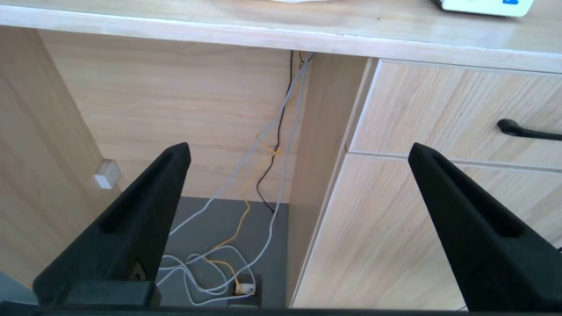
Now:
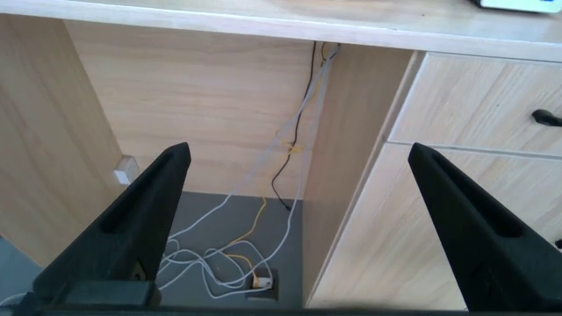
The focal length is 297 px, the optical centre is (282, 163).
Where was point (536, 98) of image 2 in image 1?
[500, 107]
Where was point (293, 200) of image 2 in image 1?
[276, 204]
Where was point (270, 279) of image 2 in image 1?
[253, 285]
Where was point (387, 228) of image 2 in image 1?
[360, 238]
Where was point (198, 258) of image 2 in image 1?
[180, 264]
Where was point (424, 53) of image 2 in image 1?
[377, 59]
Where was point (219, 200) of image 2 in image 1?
[201, 204]
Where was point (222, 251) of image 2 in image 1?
[205, 256]
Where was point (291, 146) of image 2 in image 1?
[274, 149]
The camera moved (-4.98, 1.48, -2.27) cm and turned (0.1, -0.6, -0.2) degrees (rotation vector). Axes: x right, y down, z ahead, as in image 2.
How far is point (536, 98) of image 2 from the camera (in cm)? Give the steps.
Match in image 1: (500, 107)
Lens distortion: small
Without the rotation = (500, 107) rotated by (-0.1, 0.6, 0.2) degrees = (505, 108)
Parallax in x = 505 - 536 = -31 px
Pixels from centre = 505 - 282 = 223 px
Depth = (focal length * move right - pixels from centre * move ahead) / parallax = (297 * (-4.98) - 223 * (-2.27)) / (-31) = (-1479.06 - (-506.21)) / (-31) = -972.85 / (-31) = 31.4 cm
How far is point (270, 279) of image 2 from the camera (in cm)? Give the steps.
Match in image 1: (253, 285)
Lens distortion: small
Without the rotation = (253, 285) rotated by (-0.1, 0.6, 0.2) degrees = (256, 285)
Parallax in x = 256 - 270 = -14 px
Pixels from centre = 256 - 282 = -26 px
Depth = (focal length * move right - pixels from centre * move ahead) / parallax = (297 * (-4.98) - (-26) * (-2.27)) / (-14) = (-1479.06 - 59.02) / (-14) = -1538.08 / (-14) = 109.9 cm
